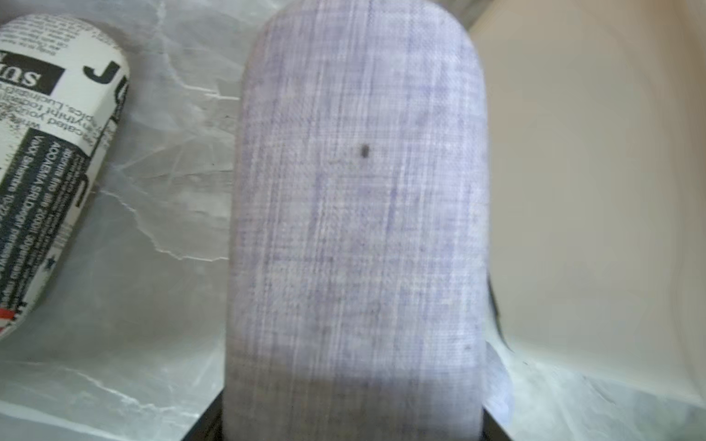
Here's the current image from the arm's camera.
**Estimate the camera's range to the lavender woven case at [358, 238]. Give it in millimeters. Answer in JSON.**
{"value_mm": 64}

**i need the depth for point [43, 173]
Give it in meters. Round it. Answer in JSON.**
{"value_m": 0.13}

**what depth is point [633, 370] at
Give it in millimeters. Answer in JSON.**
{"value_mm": 191}

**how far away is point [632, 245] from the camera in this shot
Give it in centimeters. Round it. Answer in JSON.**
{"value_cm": 18}

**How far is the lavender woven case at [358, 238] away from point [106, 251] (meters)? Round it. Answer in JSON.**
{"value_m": 0.17}

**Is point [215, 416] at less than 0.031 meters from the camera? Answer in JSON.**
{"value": false}

